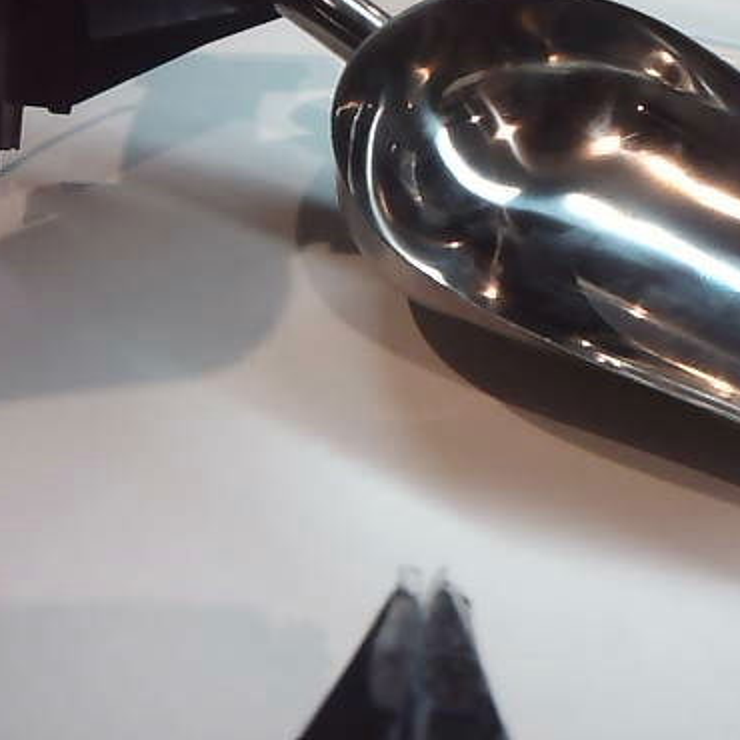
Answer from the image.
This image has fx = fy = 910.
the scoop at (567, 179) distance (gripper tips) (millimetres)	138
